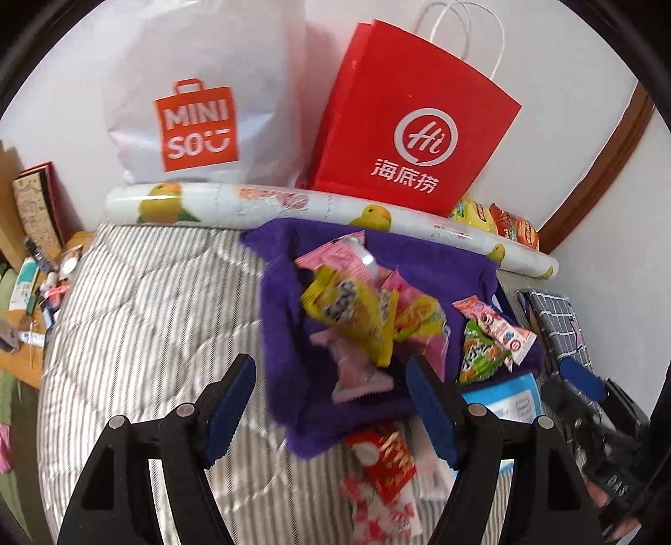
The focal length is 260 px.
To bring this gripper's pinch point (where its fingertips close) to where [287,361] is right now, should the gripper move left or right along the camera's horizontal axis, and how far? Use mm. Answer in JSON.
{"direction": "left", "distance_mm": 31}

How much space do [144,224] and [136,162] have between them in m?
0.077

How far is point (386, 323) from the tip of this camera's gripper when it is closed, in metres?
0.084

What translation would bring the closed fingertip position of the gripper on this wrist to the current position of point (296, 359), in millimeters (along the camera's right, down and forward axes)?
(-25, 16, 56)

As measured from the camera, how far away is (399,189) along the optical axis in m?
0.330

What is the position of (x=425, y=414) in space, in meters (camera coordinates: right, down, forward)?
(0.037, 0.048, 0.088)

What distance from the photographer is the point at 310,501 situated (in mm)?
155

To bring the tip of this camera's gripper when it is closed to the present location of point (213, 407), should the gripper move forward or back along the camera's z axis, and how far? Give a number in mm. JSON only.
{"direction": "back", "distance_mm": 56}

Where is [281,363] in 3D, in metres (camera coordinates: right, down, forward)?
(-0.035, 0.052, 0.177)

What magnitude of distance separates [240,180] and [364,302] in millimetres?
196

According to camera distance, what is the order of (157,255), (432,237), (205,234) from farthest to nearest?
(432,237) → (205,234) → (157,255)

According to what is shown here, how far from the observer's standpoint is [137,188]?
215mm

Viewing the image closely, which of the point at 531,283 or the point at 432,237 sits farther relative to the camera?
the point at 531,283

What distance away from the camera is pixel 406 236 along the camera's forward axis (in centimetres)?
32.0

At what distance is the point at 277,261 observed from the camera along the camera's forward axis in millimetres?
223

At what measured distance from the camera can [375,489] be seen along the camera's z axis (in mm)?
155

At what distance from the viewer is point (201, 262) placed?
0.253 m

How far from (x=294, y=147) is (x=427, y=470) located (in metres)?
0.367

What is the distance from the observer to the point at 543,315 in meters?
0.338

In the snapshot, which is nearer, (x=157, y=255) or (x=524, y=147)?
(x=157, y=255)

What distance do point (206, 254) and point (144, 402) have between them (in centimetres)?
16.9

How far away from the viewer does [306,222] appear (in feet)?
0.912

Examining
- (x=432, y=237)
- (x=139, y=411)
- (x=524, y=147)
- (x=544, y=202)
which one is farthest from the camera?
(x=544, y=202)

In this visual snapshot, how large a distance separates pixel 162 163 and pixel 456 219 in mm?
445

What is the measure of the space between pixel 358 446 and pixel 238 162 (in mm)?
291

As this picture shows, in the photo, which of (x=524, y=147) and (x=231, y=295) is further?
(x=524, y=147)

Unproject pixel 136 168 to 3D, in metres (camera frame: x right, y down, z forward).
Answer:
(-0.227, -0.144, 0.212)
